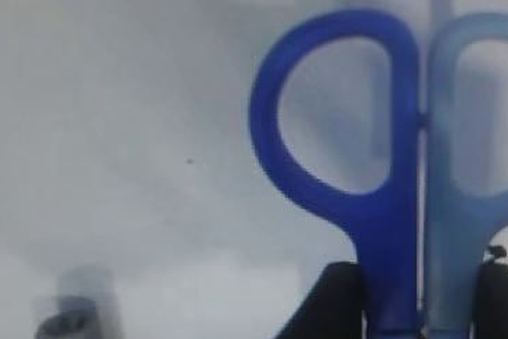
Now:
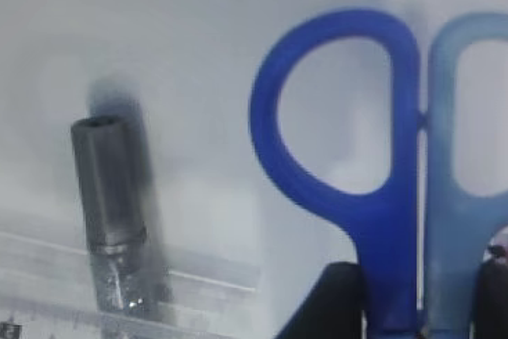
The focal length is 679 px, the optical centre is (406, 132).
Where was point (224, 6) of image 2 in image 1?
[215, 187]
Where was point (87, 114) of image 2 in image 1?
[55, 311]
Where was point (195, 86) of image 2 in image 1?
[181, 274]
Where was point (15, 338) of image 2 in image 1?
out of view
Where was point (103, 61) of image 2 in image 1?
[73, 252]
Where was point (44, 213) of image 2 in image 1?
out of view
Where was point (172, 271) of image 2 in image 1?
out of view
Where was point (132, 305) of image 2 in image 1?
out of view
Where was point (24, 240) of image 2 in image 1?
out of view
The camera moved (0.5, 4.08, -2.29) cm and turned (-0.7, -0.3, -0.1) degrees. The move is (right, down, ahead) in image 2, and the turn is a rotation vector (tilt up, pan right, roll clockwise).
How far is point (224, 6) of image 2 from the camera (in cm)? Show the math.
Same point in image 1: (215, 187)
Lens distortion: small
With the camera's turn undone = (215, 187) rotated by (0.7, 0.3, 0.1) degrees = (219, 178)
Disparity in y = 178 - 6 = 172 px
Pixels from centre = 178 - 132 = 46 px
Depth = (focal length * move down - pixels from centre * move ahead) / disparity = (679 * 4.08 - 46 * (-2.29)) / 172 = (2770.32 - (-105.34)) / 172 = 2875.66 / 172 = 16.7 cm
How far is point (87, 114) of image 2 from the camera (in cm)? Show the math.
Same point in image 1: (55, 311)
Lens distortion: small
With the camera's turn undone = (55, 311) rotated by (0.7, 0.3, 0.1) degrees = (60, 301)
Disparity in y = 301 - 114 = 187 px
Pixels from centre = 301 - 132 = 169 px
Depth = (focal length * move down - pixels from centre * move ahead) / disparity = (679 * 4.08 - 169 * (-2.29)) / 187 = (2770.32 - (-387.01)) / 187 = 3157.33 / 187 = 16.9 cm
